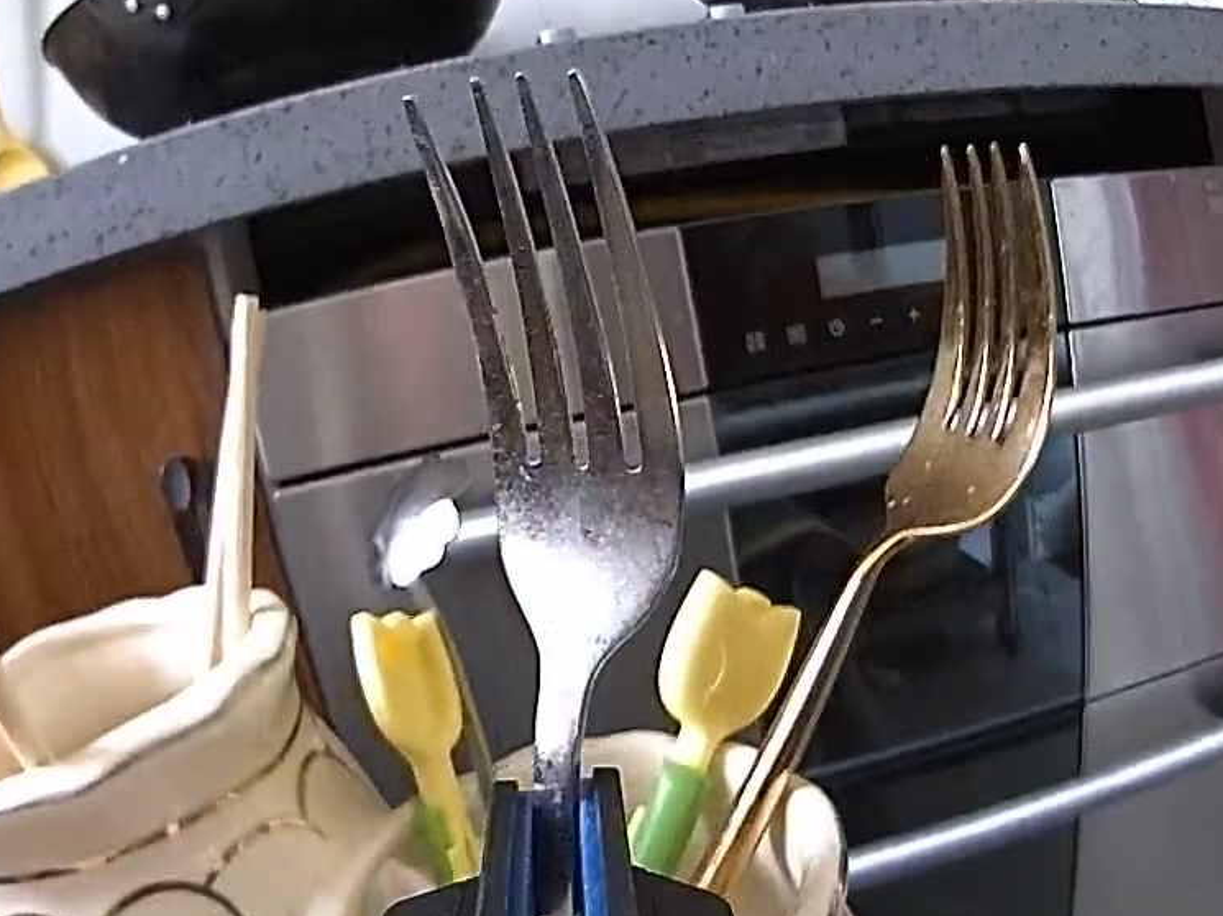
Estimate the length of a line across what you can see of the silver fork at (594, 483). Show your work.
True size ~ 2.8 cm
Edges: (496, 500), (681, 469)
Size in the image = sqrt((681 - 496)**2 + (500 - 469)**2) = 188 px
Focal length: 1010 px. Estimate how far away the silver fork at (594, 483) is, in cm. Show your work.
Distance from the camera = focal length * true size / size in the image = 1010 * 2.8 / 188 = 15.0 cm
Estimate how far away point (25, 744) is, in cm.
17.0
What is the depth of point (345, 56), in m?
0.60
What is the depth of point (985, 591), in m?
0.49
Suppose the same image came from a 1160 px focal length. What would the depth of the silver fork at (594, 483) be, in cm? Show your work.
Distance from the camera = focal length * true size / size in the image = 1160 * 2.8 / 188 = 17.3 cm
